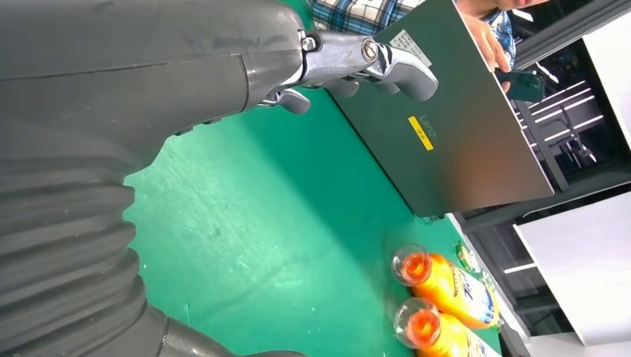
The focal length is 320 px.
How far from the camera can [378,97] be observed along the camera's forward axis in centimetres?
47.9
